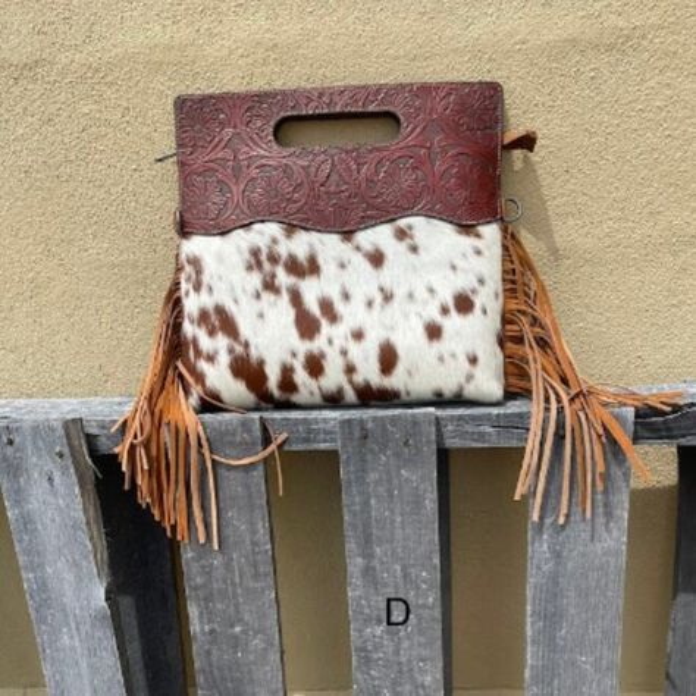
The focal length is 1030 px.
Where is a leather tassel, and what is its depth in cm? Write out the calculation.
Location: (558, 391)
Edges: (505, 226), (591, 514)
Span in pixels = √((591 − 505)² + (514 − 226)²) = 301 px
True span ≈ 27.0 cm
Depth = focal length × true span / span in pixels = 1030 × 27.0 / 301 = 92.4 cm
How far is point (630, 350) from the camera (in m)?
1.042
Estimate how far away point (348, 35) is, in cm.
98.5
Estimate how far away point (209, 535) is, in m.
0.961
